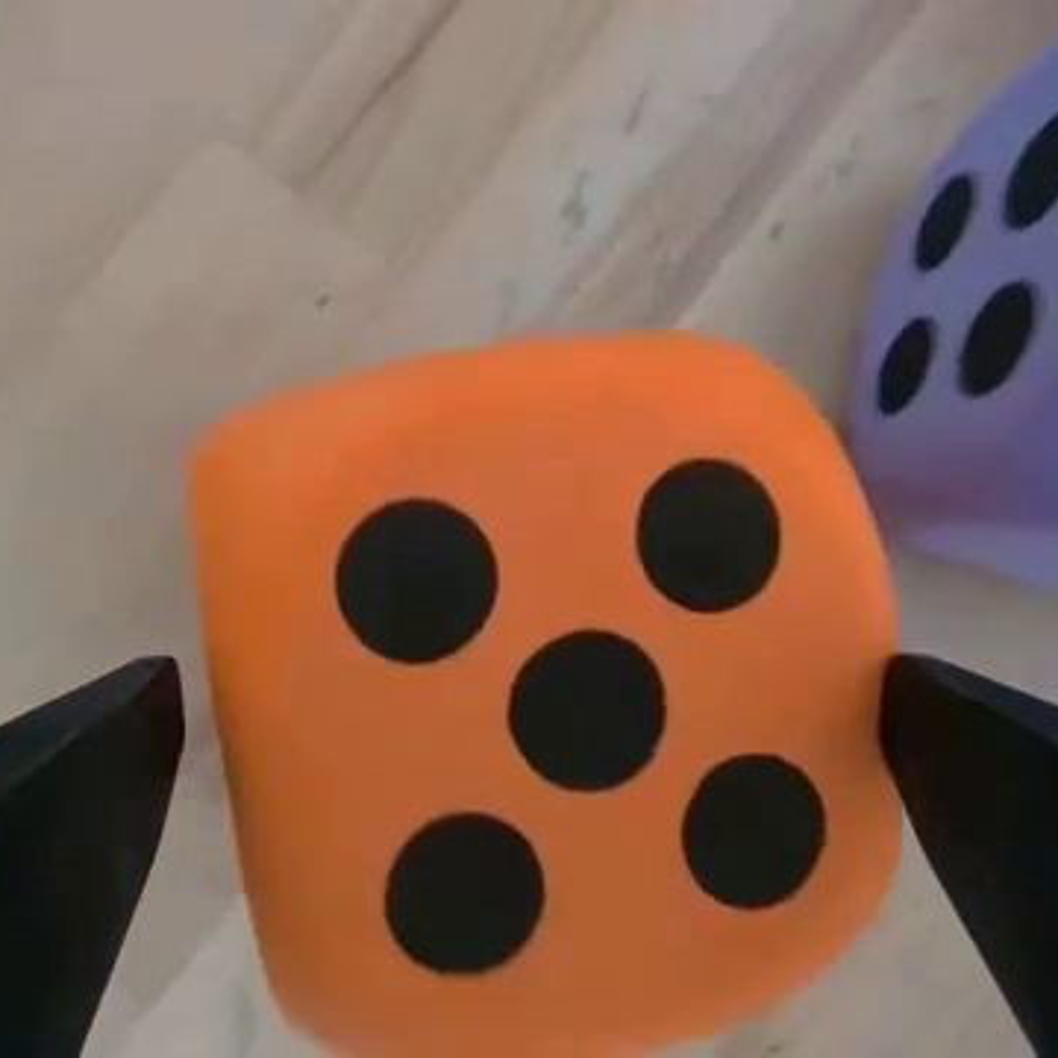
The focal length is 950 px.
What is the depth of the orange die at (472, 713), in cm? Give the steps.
Real span ≈ 7.4 cm
Endpoints: (228, 754), (895, 643)
Span in pixels = √((895 - 228)² + (754 - 643)²) = 676 px
Depth = focal length × real span / span in pixels = 950 × 7.4 / 676 = 10.4 cm
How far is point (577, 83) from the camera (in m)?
0.183
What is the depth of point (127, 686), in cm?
9.5
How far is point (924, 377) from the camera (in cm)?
15.5
